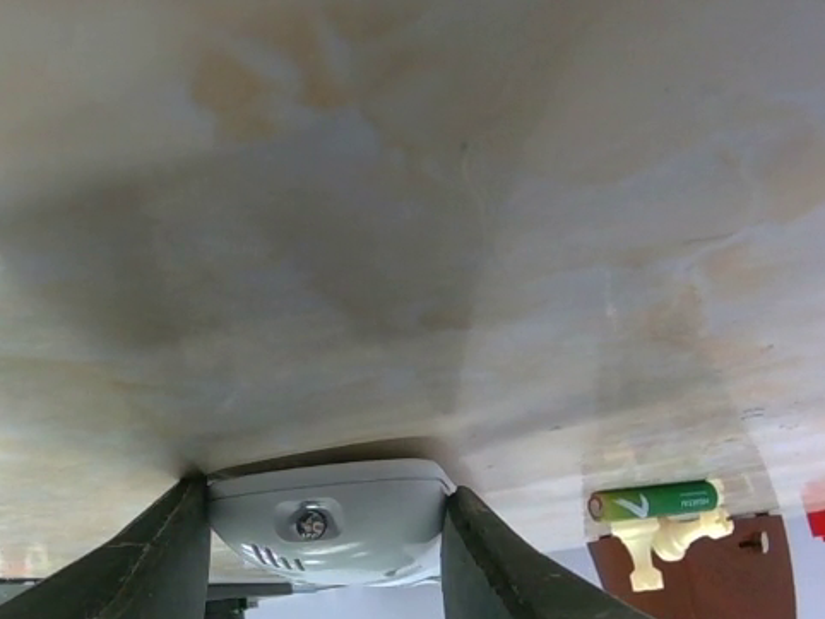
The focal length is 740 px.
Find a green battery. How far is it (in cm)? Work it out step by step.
Pixel: (668, 500)
Edge pixels: (587, 508), (717, 495)
Size in pixels = sqrt((717 - 587)**2 + (508 - 495)**2) = 131 px
Actual size ~ 4.4 cm
Distance from the camera = focal length * actual size / size in pixels = 740 * 4.4 / 131 = 24.9 cm
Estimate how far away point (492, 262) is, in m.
0.065
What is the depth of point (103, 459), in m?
0.120
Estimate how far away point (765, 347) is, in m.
0.101
